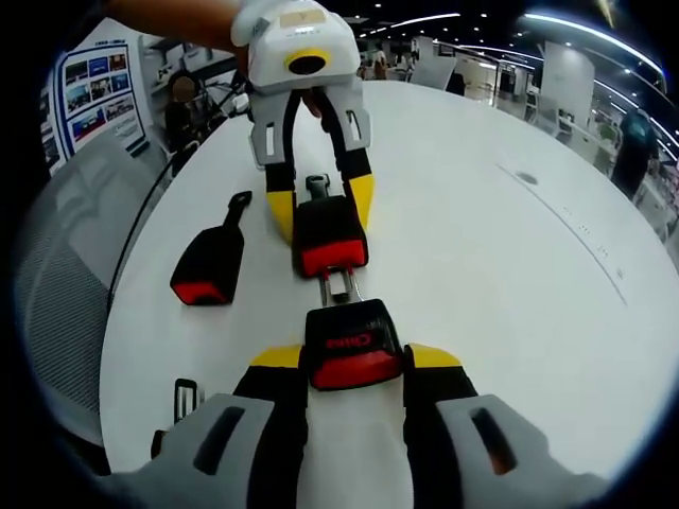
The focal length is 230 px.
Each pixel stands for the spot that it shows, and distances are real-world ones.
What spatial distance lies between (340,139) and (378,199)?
0.081 m

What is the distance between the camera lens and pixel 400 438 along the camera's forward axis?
0.085 m

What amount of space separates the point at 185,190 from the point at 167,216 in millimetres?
74

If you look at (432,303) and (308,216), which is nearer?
(432,303)

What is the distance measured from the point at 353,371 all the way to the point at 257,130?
0.173m

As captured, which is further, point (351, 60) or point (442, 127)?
point (442, 127)

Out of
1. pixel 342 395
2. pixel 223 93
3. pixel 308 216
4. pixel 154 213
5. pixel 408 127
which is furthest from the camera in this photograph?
pixel 223 93

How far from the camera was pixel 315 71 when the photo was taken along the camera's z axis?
0.116m

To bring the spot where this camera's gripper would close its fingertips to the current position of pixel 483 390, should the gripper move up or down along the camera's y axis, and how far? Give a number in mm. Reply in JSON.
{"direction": "down", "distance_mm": 22}

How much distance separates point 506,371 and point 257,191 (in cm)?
30.6

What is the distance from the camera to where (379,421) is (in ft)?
0.308

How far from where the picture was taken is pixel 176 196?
290 millimetres

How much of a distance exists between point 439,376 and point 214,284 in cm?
14.2

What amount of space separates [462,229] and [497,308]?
84 mm

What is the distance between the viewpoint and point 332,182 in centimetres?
25.5

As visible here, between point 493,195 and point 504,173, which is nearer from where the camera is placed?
point 493,195

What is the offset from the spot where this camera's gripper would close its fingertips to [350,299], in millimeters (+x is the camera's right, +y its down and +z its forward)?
(-1, -30, 19)

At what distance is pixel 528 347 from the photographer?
0.107m

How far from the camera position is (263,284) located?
16.2 cm

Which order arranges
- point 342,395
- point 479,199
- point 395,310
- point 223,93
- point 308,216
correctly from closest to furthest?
1. point 342,395
2. point 395,310
3. point 308,216
4. point 479,199
5. point 223,93

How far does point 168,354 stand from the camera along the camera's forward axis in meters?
0.118

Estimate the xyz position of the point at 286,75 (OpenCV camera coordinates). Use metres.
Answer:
(-0.041, -0.119, 0.115)

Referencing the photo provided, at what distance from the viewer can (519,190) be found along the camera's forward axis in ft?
0.782

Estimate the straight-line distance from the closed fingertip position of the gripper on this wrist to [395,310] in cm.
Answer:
3.9

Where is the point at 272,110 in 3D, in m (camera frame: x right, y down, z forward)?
(-0.057, -0.107, 0.141)

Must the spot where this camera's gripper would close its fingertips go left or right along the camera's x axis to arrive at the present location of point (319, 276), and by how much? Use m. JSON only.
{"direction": "left", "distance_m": 0.023}

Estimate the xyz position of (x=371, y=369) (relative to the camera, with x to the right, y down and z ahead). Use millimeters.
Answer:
(12, 57, 96)
